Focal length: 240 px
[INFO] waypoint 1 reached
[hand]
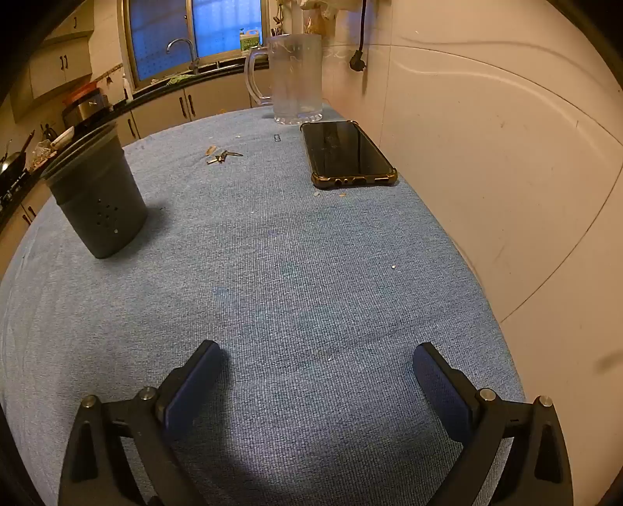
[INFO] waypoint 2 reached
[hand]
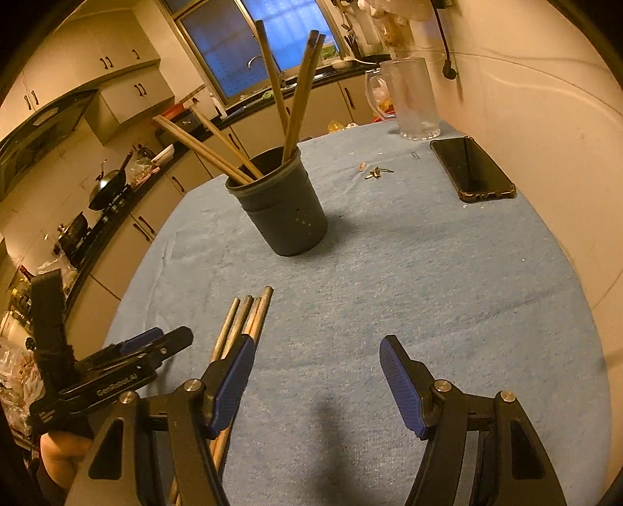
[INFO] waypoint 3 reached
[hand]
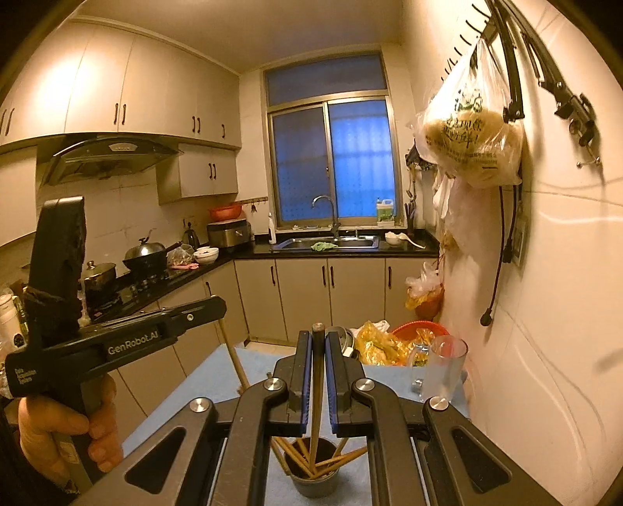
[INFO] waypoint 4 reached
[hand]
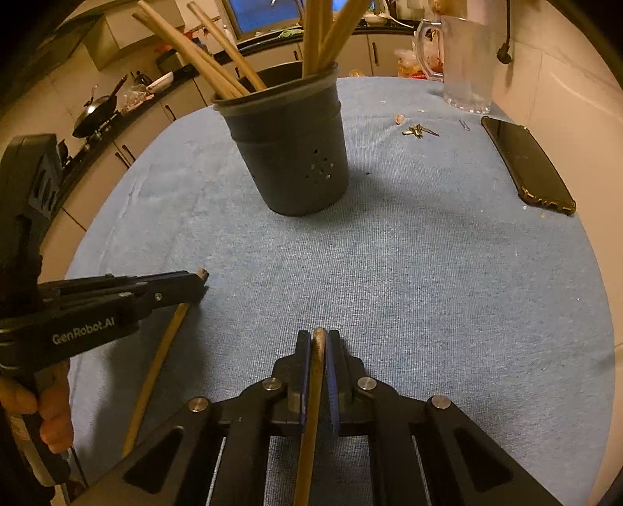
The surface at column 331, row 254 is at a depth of 155 mm.
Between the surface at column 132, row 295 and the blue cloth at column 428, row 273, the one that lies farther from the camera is the blue cloth at column 428, row 273.
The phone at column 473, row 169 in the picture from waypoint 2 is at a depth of 237 mm.
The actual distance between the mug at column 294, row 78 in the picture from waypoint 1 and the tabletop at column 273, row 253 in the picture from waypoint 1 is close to 282 mm.
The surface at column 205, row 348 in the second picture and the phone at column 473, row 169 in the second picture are 384 mm apart.
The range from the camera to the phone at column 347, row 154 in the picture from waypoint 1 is 221 mm.
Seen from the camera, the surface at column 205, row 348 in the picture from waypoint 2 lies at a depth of 228 mm.
